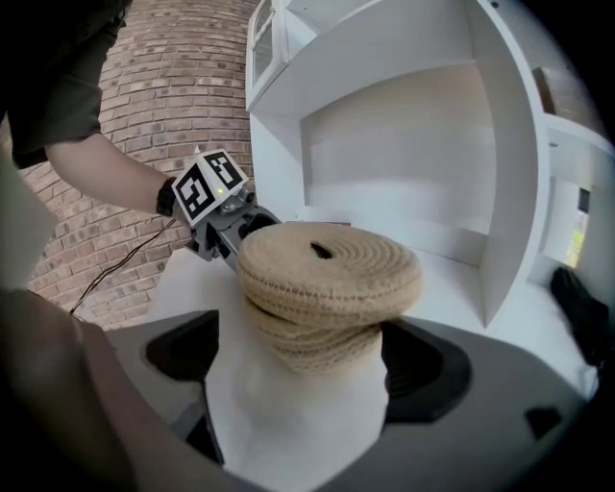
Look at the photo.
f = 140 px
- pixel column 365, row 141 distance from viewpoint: 457mm.
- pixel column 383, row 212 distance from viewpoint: 497mm.
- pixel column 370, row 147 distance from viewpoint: 452mm.
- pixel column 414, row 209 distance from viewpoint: 406mm.
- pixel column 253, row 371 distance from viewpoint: 118mm.
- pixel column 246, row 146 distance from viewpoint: 590mm.
